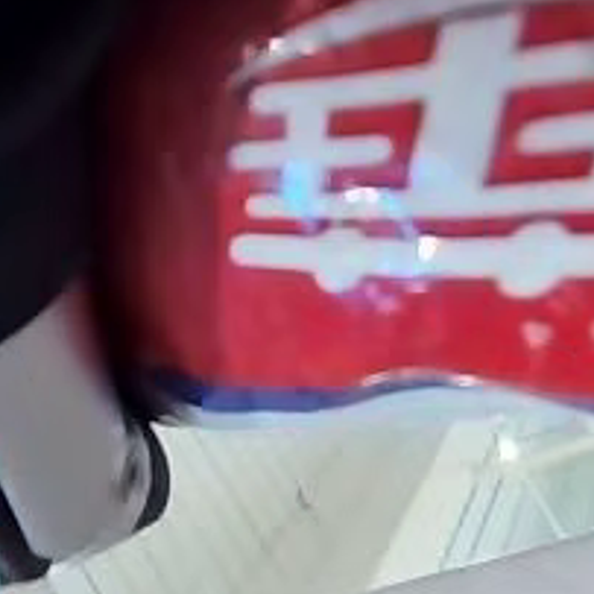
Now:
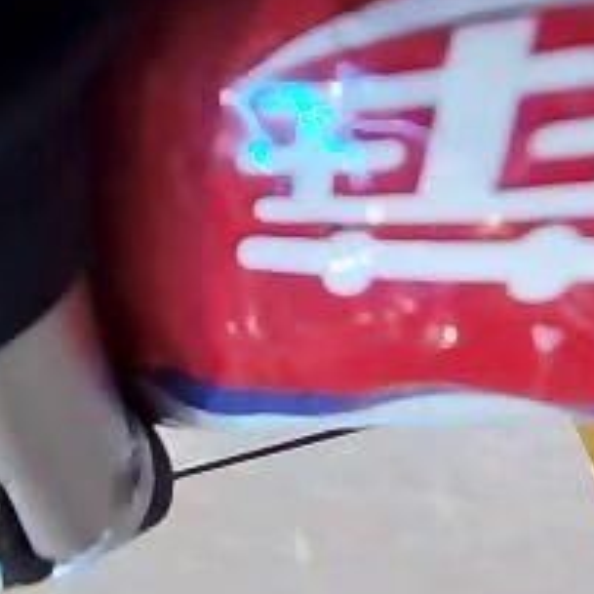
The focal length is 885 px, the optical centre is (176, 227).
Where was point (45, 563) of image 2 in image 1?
on the gripper
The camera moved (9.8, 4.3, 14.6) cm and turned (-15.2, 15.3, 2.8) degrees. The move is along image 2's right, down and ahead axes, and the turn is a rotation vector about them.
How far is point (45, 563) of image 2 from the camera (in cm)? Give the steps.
In image 1: it moves with the camera, so can't triangulate
Depth by eye ≈ 9.4 cm
